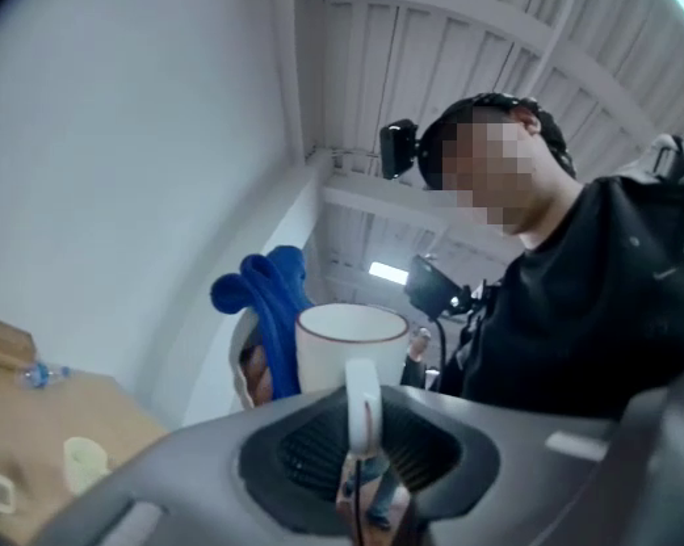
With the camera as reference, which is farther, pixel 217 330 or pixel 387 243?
pixel 387 243

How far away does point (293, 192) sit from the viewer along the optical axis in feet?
4.704

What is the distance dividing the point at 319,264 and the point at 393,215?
1.561 meters

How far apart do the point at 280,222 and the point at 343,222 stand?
136.6cm

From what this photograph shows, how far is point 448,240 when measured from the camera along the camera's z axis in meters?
2.214

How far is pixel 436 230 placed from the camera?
1.800 metres

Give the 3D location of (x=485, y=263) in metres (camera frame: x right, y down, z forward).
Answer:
(1.891, -0.162, 2.268)

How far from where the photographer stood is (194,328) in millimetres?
921

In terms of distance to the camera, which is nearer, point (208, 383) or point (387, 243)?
point (208, 383)

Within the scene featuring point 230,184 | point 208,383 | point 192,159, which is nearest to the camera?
point 192,159

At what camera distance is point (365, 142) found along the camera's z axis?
1593 millimetres

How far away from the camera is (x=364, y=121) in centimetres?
143.4

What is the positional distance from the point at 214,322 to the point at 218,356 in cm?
19.8

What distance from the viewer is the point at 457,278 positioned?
9.022ft

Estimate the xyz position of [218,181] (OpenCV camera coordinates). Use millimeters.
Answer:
(-666, -501, 944)

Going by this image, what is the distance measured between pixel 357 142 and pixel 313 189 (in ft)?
1.973

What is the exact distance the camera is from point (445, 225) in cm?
170.4
